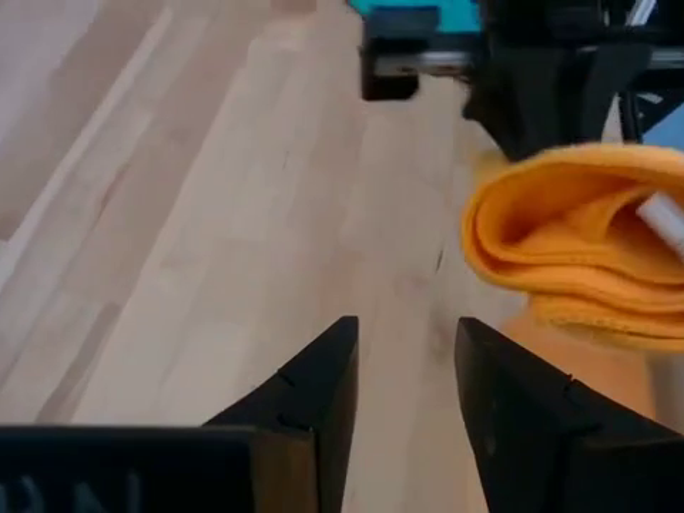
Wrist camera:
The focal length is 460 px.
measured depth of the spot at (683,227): 4.5 in.
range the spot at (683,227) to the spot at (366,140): 14.8 in.
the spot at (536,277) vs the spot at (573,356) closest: The spot at (536,277).
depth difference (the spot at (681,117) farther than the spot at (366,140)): 76.6 in.
